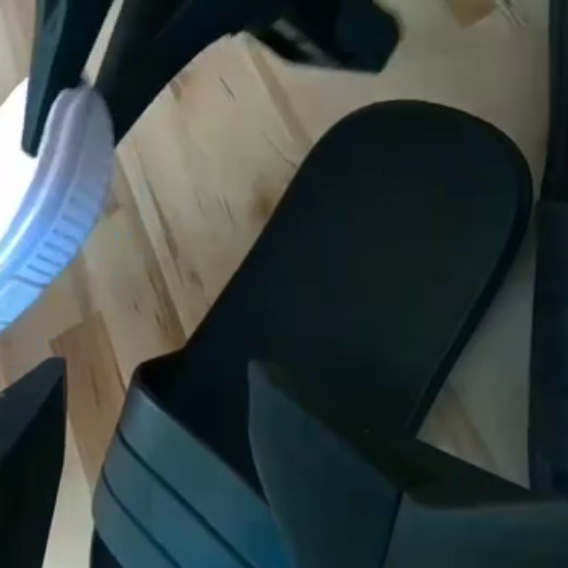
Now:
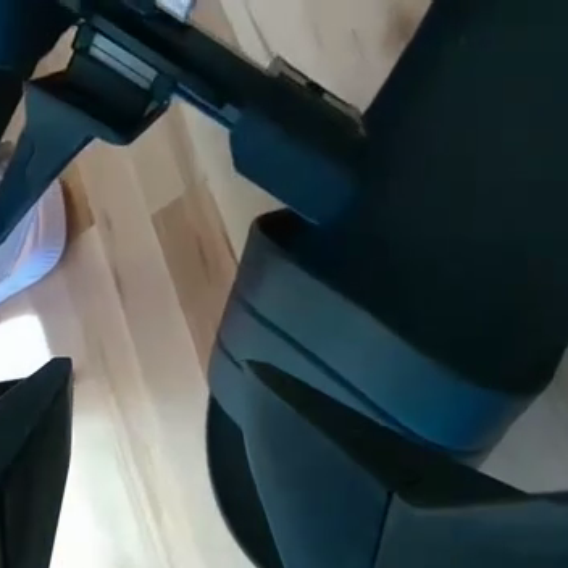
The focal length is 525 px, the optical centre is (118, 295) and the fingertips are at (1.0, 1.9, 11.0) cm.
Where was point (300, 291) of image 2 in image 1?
[173, 440]
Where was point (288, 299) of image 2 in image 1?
[161, 445]
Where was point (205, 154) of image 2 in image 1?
[101, 290]
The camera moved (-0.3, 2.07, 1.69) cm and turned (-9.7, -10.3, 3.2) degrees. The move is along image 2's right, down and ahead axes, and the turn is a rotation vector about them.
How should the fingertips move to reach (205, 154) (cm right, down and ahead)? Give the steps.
Same point in image 1: (101, 290)
Lens distortion: small
With the camera's turn undone = (101, 290) rotated by (9.7, 10.3, -3.2) degrees = (194, 198)
Parallax in y = 198 - 154 = 44 px
Pixels from centre = 198 - 295 = -97 px
Depth = (focal length * move down - pixels from centre * move ahead) / parallax = (525 * 2.07 - (-97) * 1.69) / 44 = (1086.75 - (-163.93)) / 44 = 1250.68 / 44 = 28.4 cm
Right of the camera = (x - centre x) * depth / focal length = (205 - 118) * 28.4 / 525 = 4.7 cm
Down from the camera = (y - centre y) * depth / focal length = (154 - 295) * 28.4 / 525 = -7.6 cm
Offset = (right, down, depth) - fingertips = (4.7, -7.6, 28.4) - (1.0, 1.9, 11.0) = (3.7, -9.5, 17.4) cm
Would the fingertips close on that exact spot? no
